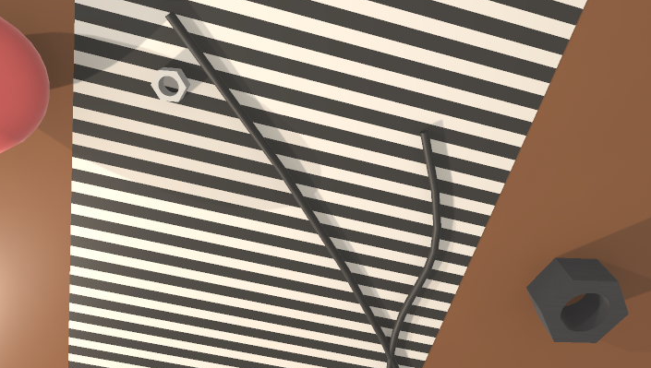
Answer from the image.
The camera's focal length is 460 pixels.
Straight-line distance, the spot at 499,224 to the nut at pixel 161,87: 17 centimetres.
From the lens, the spot at 605,233 is about 23 centimetres away.
Looking at the spot at 499,224 and the spot at 618,48, what sits nearer the lens is the spot at 618,48.
Seen from the camera, the nut at pixel 161,87 lies at a depth of 20 centimetres.
The Euclidean distance from the spot at 277,55 to the spot at 618,48 measures 14 centimetres.
